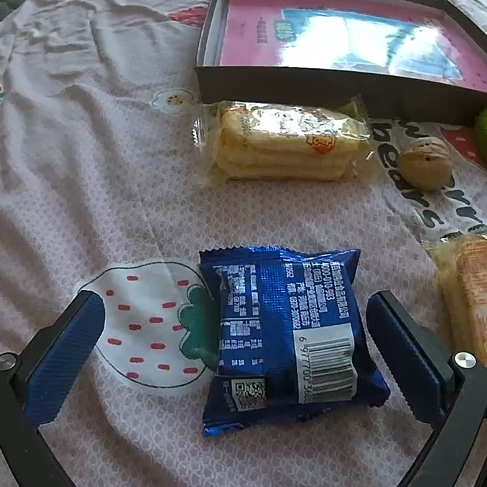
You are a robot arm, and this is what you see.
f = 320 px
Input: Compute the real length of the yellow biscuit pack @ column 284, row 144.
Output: 9.7 cm.
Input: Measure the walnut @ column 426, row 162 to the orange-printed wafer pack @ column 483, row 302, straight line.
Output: 8.9 cm.
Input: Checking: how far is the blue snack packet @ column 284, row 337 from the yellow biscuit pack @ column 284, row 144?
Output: 9.3 cm.
